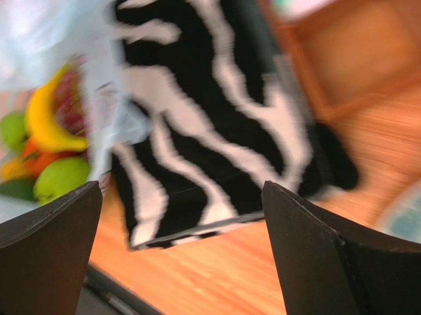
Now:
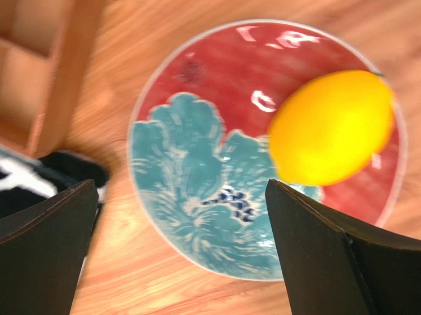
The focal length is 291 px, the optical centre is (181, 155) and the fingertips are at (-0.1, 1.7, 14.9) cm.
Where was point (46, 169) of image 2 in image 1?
[314, 135]
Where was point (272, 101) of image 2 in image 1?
out of view
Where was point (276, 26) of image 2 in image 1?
out of view
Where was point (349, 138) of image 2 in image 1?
out of view
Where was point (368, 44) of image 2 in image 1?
out of view
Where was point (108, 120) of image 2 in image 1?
[401, 141]
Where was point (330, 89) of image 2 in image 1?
out of view
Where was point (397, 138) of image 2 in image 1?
out of view
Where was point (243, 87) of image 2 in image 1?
out of view
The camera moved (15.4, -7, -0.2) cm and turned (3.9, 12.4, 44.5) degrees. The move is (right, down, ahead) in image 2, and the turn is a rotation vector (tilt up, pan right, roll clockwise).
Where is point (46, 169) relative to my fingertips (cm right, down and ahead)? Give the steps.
Match in image 1: (314, 135)
Lens distortion: small
With the camera's turn undone = (314, 135) rotated by (-3.9, -12.4, -44.5) degrees = (208, 95)
Shift in x = 208 - 46 = 162 px
Pixels from centre = 208 - 181 = 27 px
Depth = (focal length * move right - pixels from centre * move ahead) / shift = (291 * 15.4 - 27 * (-0.2)) / 162 = (4481.4 - (-5.4)) / 162 = 4486.8 / 162 = 27.7 cm
Right of the camera = (x - centre x) * depth / focal length = (46 - 181) * 27.7 / 291 = -12.9 cm
Down from the camera = (y - centre y) * depth / focal length = (169 - 155) * 27.7 / 291 = 1.3 cm
Offset = (right, down, depth) - fingertips = (-12.9, 1.3, 27.7) - (-0.1, 1.7, 14.9) = (-12.8, -0.4, 12.8) cm
Between the fingers? no
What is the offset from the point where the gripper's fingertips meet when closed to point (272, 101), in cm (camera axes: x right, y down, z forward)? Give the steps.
Match in image 1: out of view, so can't triangulate
Depth ≈ 24.1 cm
Right of the camera = (x - centre x) * depth / focal length = (272 - 181) * 24.1 / 291 = 7.5 cm
Down from the camera = (y - centre y) * depth / focal length = (101 - 155) * 24.1 / 291 = -4.5 cm
Offset = (right, down, depth) - fingertips = (7.5, -4.5, 24.1) - (-0.1, 1.7, 14.9) = (7.6, -6.2, 9.2) cm
Between the fingers? no
